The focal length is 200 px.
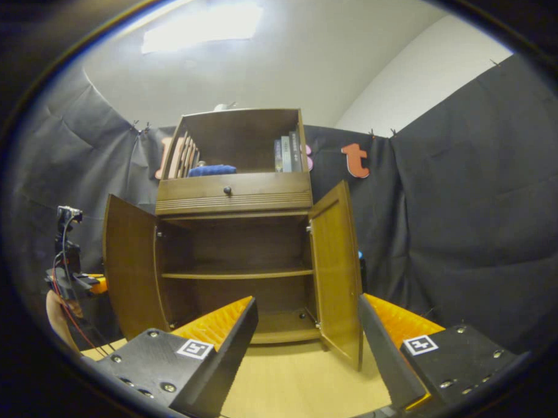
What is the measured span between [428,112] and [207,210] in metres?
1.530

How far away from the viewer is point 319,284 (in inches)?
22.26

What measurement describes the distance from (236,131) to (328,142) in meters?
0.628

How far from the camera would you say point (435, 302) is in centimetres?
71.7

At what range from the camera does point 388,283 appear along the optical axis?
0.956 m

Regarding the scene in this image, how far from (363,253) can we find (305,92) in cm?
238.2

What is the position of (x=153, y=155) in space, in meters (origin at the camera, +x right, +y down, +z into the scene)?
(-0.792, -0.383, 1.004)

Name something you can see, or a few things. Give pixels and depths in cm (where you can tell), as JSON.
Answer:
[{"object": "wooden floor", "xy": [304, 384]}, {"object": "shoe cabinet", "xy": [234, 236], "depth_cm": 92.5}]

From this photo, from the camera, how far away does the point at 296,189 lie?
668mm

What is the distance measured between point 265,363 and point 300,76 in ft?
9.497

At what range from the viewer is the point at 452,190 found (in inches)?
29.47

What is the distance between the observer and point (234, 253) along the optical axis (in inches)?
35.77

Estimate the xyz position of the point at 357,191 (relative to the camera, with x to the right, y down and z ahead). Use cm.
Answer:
(48.0, -13.1, 113.7)

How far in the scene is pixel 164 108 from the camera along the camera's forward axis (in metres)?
2.089

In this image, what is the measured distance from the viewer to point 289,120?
0.924 meters

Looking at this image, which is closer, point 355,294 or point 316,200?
point 355,294

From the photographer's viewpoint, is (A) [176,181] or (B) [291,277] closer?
(A) [176,181]

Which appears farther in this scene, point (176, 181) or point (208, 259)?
point (208, 259)
